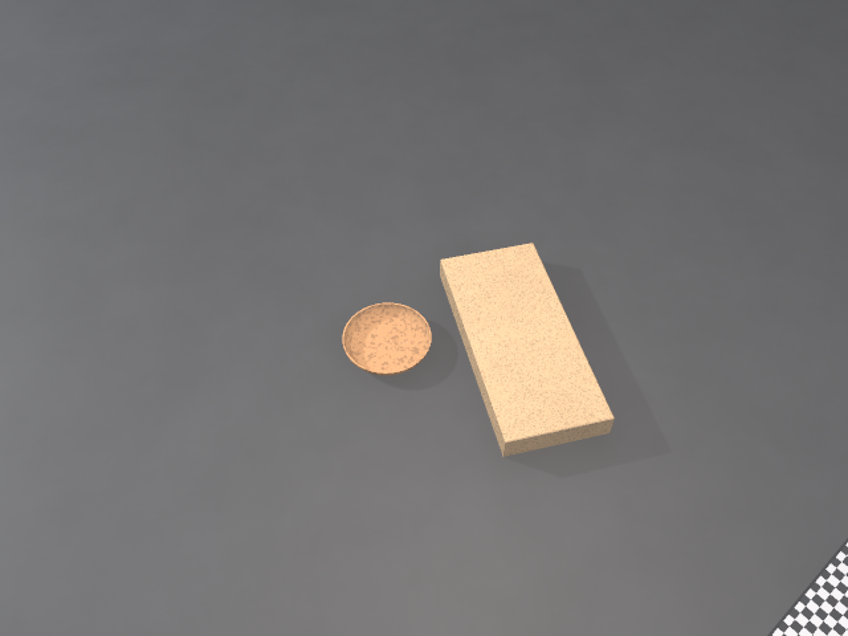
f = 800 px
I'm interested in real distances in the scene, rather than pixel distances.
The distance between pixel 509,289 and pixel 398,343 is 11 cm.
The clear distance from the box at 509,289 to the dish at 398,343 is 3 cm.
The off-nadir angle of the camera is 39°.
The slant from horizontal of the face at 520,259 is 0°.
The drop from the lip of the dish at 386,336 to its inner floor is 1 cm.
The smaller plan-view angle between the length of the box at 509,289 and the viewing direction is 14°.
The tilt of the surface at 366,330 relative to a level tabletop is 1°.
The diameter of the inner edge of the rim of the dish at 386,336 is 7 cm.
